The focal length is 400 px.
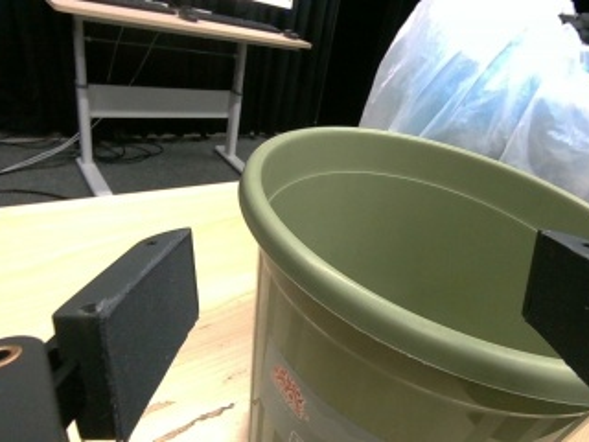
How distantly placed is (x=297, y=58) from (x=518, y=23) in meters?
2.41

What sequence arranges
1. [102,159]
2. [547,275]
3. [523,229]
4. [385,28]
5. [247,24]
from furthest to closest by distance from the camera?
[102,159], [247,24], [385,28], [523,229], [547,275]

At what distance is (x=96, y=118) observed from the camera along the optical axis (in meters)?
2.18

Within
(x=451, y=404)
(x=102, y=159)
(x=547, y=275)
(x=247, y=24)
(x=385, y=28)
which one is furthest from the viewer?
(x=102, y=159)

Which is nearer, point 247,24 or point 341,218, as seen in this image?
point 341,218

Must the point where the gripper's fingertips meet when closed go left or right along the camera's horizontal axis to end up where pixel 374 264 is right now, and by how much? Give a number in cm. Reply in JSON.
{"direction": "right", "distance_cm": 4.1}

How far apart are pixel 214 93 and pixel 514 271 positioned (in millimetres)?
2078

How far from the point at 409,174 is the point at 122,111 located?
6.343 ft

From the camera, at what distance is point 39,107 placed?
2054 millimetres

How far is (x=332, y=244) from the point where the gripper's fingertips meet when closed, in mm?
166

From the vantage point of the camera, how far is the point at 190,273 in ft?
0.31

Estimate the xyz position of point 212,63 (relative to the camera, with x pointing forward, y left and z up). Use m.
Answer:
(2.150, 0.429, 0.834)

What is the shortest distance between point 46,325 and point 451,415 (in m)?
0.33

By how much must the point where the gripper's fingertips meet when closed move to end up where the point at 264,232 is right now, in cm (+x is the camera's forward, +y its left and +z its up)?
(3.0, 2.9, 0.3)

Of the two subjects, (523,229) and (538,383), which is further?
(523,229)

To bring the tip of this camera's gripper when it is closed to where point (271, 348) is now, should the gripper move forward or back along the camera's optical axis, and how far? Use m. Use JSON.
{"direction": "forward", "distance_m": 0.066}

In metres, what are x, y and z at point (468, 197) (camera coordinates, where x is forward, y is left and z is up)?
(0.269, -0.121, 0.016)

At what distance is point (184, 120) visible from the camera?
2.49 metres

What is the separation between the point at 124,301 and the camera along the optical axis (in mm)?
67

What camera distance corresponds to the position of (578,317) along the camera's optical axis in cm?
7.7

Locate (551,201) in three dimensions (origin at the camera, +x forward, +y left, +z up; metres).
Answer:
(0.237, -0.161, 0.012)

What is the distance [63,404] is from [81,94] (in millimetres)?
2011

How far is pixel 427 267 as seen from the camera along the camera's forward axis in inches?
11.36

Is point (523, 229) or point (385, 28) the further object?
point (385, 28)

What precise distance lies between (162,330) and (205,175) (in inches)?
84.83

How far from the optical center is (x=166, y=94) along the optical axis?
6.543ft

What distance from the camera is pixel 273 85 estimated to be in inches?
101.17
